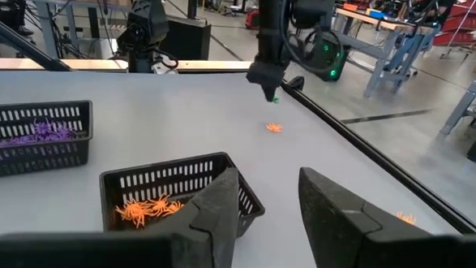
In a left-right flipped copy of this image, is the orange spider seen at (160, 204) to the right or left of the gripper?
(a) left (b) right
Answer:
b
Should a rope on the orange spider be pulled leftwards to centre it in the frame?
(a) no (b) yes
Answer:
a
